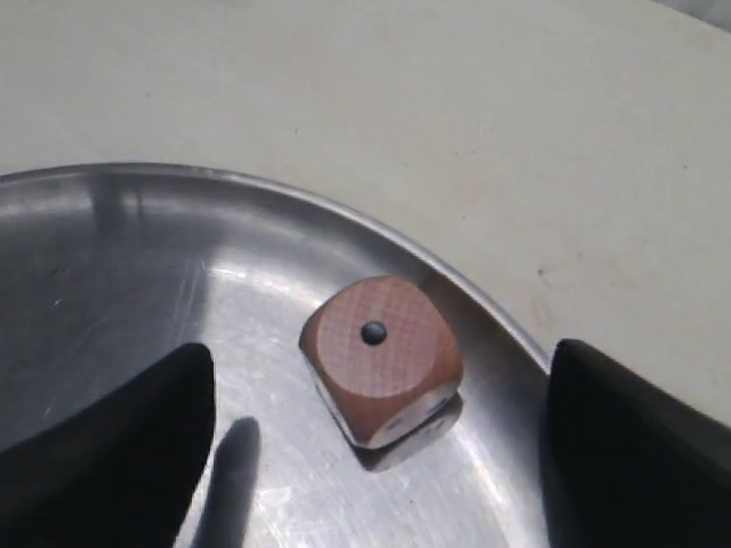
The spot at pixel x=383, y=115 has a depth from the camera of 0.203m.
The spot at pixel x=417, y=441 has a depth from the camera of 0.132m.
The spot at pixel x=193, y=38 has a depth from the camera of 0.225m.
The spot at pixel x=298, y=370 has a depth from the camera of 0.141m.
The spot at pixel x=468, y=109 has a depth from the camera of 0.206m.
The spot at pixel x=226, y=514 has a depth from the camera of 0.121m.
